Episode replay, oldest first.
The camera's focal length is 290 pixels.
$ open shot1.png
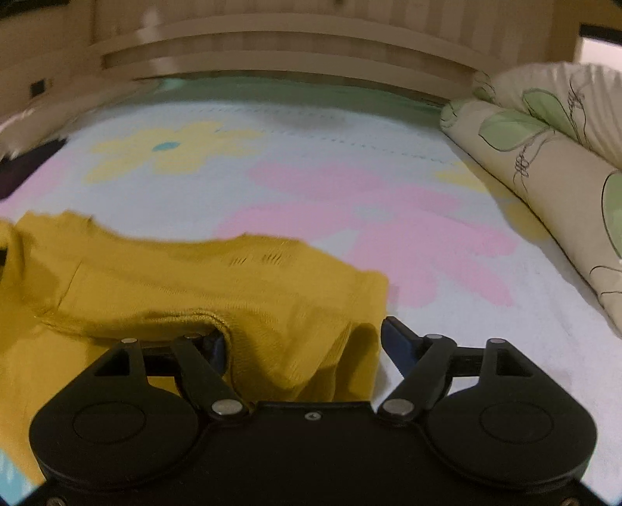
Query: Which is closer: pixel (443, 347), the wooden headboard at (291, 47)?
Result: pixel (443, 347)
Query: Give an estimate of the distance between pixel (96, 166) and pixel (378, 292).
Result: 47.0 centimetres
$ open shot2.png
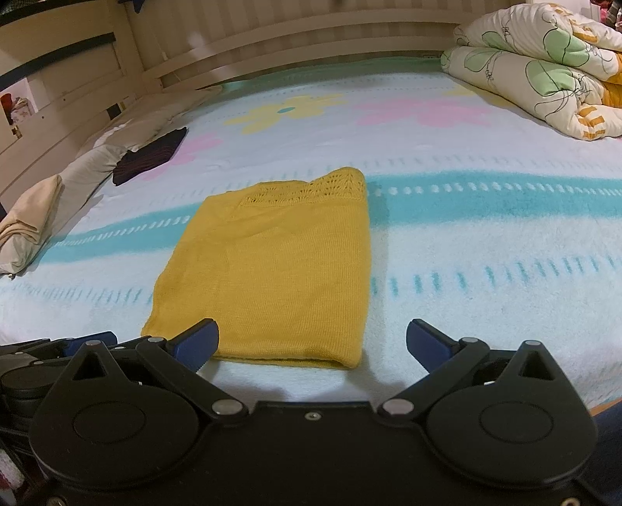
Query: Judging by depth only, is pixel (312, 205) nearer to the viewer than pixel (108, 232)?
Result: yes
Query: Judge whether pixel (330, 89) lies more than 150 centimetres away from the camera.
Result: no
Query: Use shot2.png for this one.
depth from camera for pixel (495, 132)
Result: 39.7 centimetres
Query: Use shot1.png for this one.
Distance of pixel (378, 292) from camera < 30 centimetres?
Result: yes
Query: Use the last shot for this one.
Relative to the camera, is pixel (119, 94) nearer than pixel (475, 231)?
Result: no
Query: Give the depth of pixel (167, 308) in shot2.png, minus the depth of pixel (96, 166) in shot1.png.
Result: -10.3 centimetres
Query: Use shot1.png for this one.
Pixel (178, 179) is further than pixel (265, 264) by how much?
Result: 13.0 centimetres
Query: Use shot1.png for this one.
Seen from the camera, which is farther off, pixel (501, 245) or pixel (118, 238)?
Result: pixel (501, 245)
